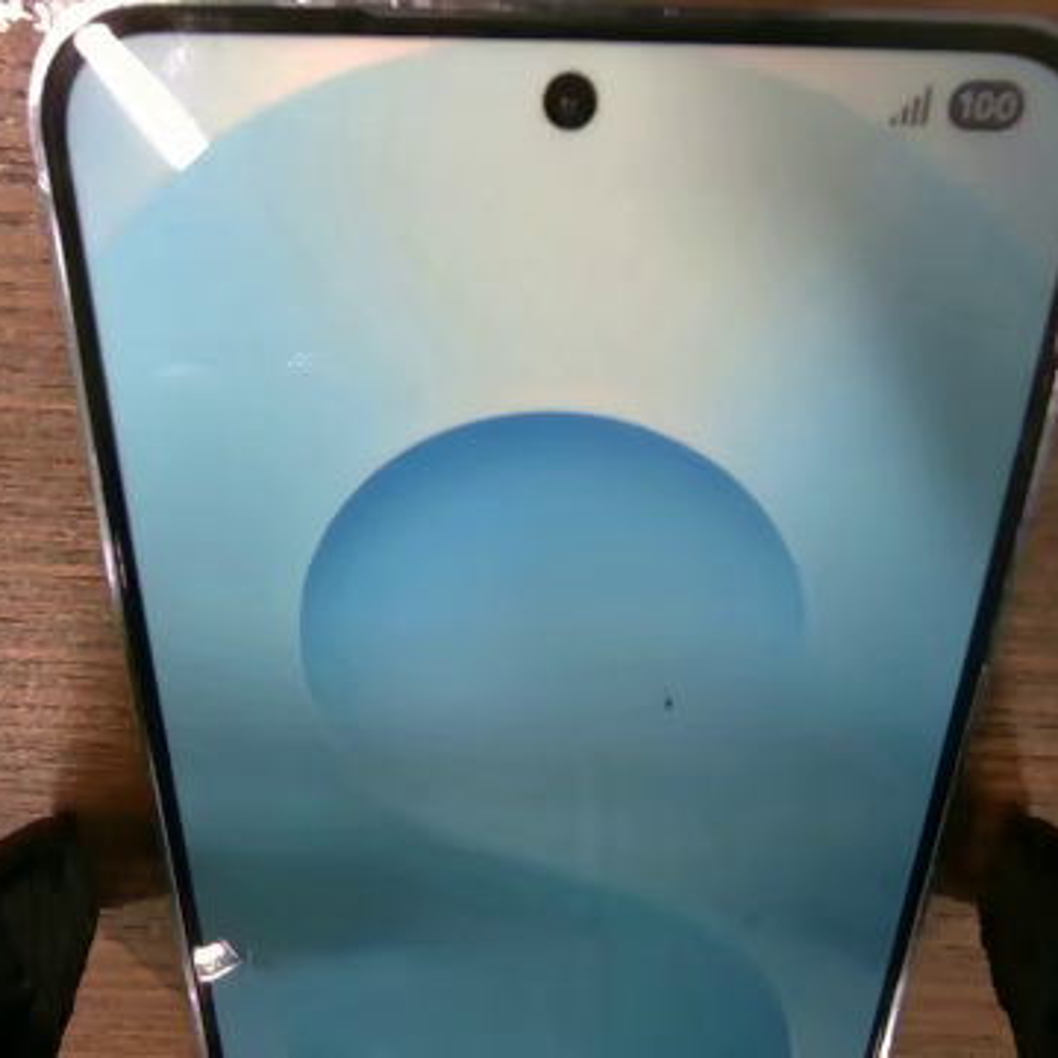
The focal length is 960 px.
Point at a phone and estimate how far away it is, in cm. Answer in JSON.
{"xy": [577, 298], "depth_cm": 7.0}
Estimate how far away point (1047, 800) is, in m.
0.096
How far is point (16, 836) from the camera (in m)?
0.084
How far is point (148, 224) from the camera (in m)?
0.069
